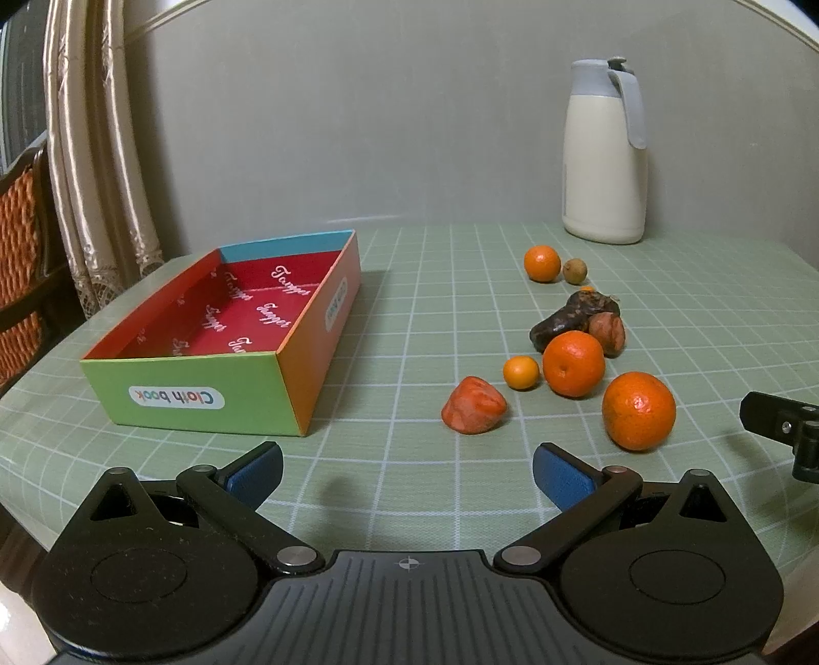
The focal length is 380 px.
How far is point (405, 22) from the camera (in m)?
0.452
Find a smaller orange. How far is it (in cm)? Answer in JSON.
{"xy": [521, 372], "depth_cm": 23.0}
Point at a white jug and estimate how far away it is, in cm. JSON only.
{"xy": [604, 141], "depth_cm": 40.7}
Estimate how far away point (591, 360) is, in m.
0.208
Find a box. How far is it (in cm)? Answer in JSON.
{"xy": [166, 368], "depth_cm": 18.9}
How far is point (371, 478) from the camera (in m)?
0.188
